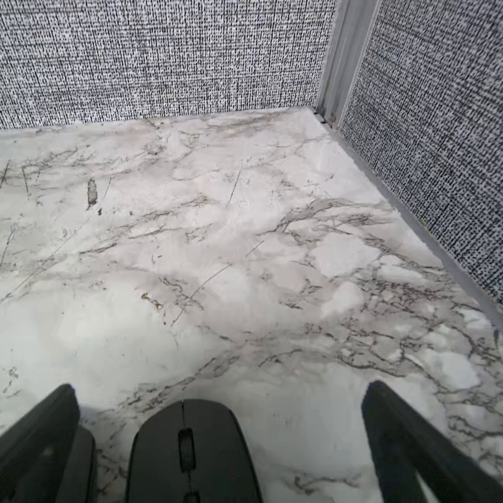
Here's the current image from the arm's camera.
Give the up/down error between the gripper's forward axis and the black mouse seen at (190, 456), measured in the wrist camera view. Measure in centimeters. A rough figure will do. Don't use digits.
Down: five centimetres.

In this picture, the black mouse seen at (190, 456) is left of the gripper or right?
Left.

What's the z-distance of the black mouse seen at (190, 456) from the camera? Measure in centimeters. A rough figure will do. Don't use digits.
Thirteen centimetres.

